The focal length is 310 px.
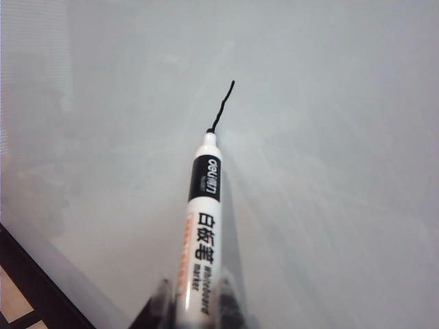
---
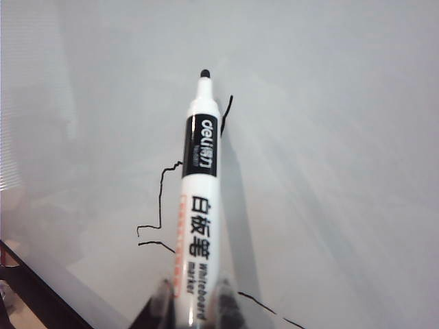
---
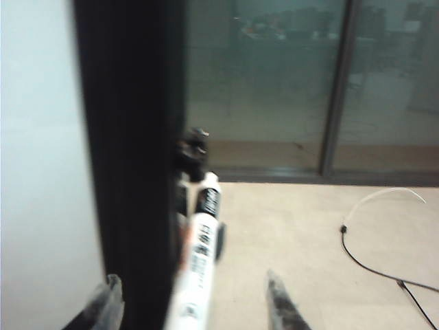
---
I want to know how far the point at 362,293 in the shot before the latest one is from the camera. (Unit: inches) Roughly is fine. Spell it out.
Six inches.
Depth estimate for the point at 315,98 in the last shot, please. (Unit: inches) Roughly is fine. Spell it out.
Sixty-nine inches.
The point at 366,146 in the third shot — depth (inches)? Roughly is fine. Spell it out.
Seventy-four inches.
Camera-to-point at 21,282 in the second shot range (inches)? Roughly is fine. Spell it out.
Twenty inches.
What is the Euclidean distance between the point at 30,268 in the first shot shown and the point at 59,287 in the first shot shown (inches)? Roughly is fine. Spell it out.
Three inches.
